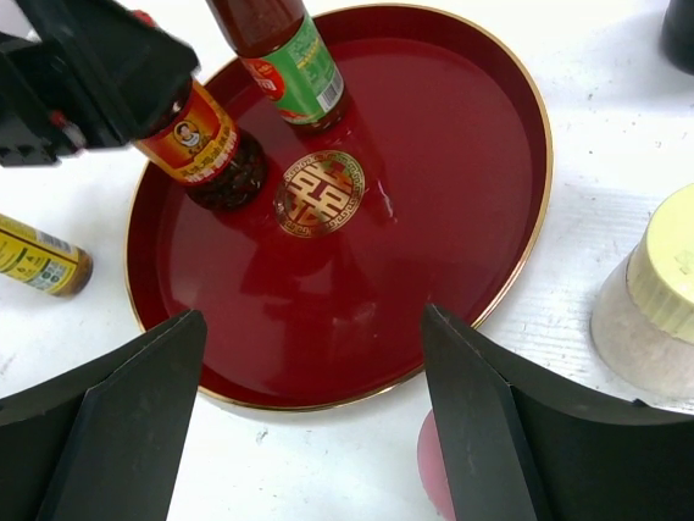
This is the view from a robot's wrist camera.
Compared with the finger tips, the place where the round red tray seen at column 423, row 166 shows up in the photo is higher.
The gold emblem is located 0.200m from the end effector's fingertips.
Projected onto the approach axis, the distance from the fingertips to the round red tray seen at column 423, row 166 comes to 0.164m.
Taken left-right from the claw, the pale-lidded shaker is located 0.111m right.
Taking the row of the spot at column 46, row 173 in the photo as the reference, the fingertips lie below it.
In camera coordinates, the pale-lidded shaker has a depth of 0.147m.
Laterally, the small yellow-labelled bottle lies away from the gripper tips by 0.225m left.
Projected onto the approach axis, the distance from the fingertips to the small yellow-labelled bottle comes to 0.145m.
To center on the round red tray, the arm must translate right.
